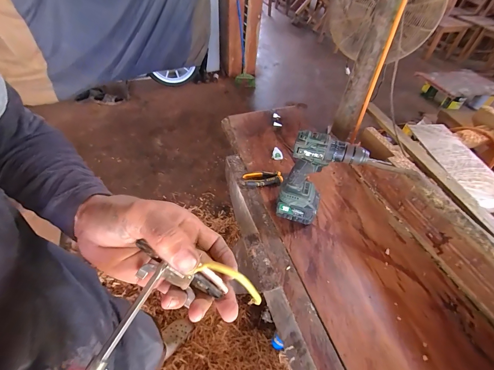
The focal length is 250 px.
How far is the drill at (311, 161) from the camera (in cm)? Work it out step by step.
Edges: (297, 135), (393, 167)
Physical size ≈ 25.2 cm
Size in pixels = √((393 - 297)² + (167 - 135)²) = 101 px
Distance = focal length · physical size / size in pixels = 250 · 25.2 / 101 = 62.4 cm
